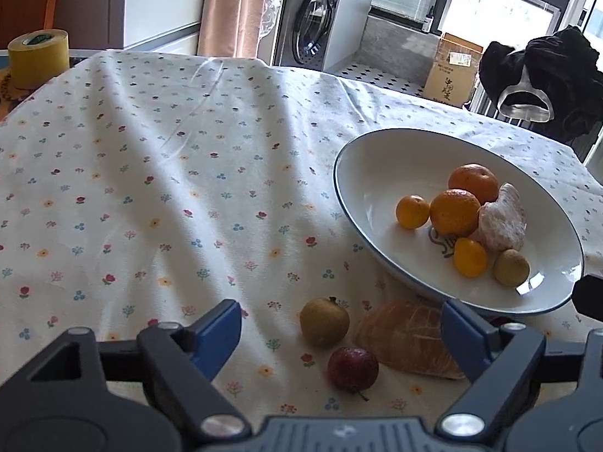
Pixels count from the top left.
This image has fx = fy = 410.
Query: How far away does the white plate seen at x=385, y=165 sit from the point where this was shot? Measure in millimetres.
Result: The range from the camera to the white plate seen at x=385, y=165 is 340mm.
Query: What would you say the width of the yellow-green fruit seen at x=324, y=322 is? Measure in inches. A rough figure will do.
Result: The physical width of the yellow-green fruit seen at x=324, y=322 comes out to 1in.
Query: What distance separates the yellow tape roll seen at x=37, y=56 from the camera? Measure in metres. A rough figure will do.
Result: The yellow tape roll seen at x=37, y=56 sits 0.34m from the camera.
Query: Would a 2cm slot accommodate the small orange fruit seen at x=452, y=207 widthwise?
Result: nope
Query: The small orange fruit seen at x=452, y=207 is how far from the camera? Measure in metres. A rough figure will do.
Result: The range from the camera to the small orange fruit seen at x=452, y=207 is 0.29m.
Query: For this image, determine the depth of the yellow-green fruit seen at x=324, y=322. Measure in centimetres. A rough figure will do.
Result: Seen from the camera, the yellow-green fruit seen at x=324, y=322 lies at a depth of 21cm.
